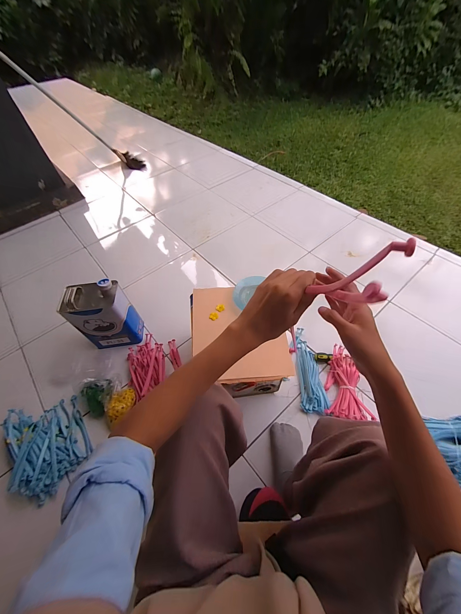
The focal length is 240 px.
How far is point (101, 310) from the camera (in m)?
0.75
